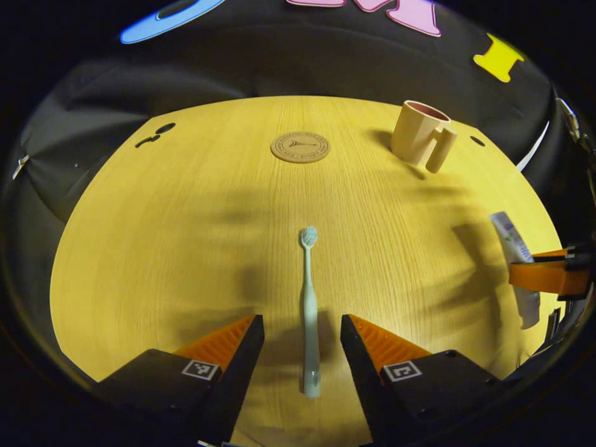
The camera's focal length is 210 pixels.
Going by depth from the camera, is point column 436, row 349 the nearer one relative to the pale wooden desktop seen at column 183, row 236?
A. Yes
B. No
A. Yes
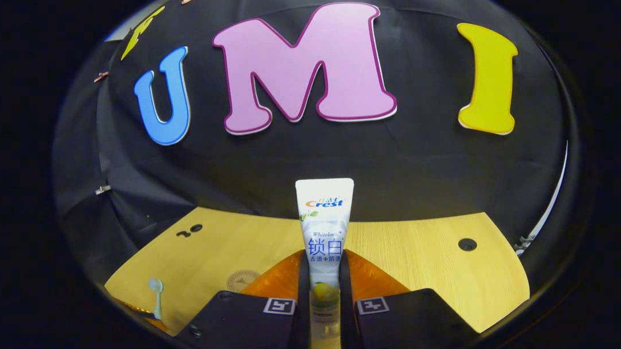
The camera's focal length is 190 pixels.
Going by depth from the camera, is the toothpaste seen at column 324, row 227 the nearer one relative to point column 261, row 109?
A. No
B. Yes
B. Yes
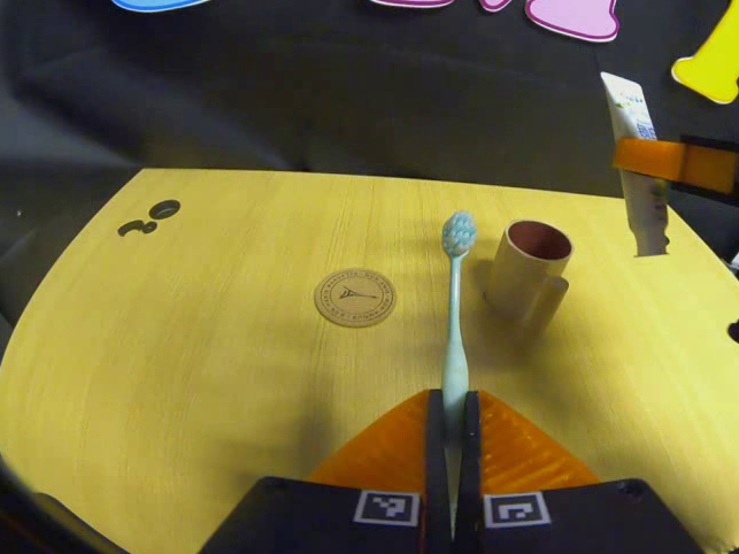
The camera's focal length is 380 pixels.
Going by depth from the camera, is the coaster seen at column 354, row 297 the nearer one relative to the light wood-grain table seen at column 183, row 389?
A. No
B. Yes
A. No
